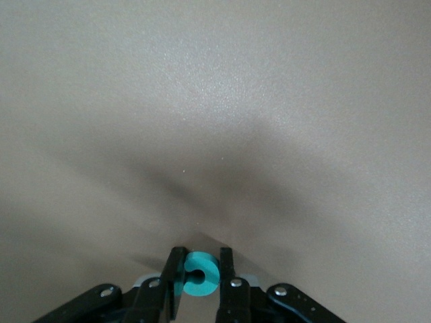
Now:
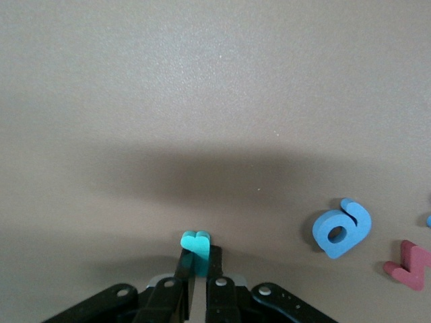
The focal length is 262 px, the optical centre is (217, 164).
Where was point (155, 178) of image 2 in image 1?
out of view
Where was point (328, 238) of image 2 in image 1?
out of view
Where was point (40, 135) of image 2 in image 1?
out of view
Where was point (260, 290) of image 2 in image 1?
on the gripper
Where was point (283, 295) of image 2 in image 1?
on the gripper
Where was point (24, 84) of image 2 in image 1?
out of view
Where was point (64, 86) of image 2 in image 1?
out of view
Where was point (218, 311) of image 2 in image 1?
on the gripper
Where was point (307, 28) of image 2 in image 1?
out of view
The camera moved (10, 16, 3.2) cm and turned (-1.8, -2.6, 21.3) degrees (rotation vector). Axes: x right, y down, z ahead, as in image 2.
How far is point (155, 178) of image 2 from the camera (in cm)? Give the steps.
Match in image 1: out of view, so can't triangulate
Estimated depth ≈ 15.1 cm
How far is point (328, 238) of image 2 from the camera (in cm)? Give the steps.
Match in image 1: out of view, so can't triangulate
Estimated depth ≈ 15.6 cm
